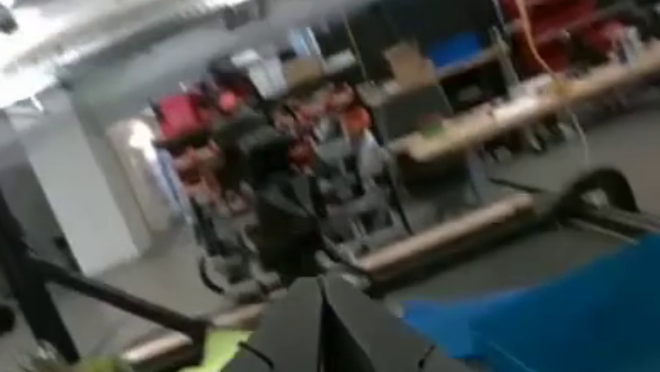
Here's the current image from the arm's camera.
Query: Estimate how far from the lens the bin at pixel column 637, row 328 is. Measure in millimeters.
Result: Somewhere near 468 millimeters.
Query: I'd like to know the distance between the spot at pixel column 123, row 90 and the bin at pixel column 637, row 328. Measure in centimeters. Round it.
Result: Looks like 476 centimeters.
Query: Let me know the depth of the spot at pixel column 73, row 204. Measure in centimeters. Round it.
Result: I'd estimate 468 centimeters.
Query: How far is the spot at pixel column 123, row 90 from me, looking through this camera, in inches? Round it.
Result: About 183 inches from the camera.
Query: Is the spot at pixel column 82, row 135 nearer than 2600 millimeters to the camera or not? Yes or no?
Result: no
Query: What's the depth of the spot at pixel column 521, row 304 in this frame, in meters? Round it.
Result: Its depth is about 0.45 meters.
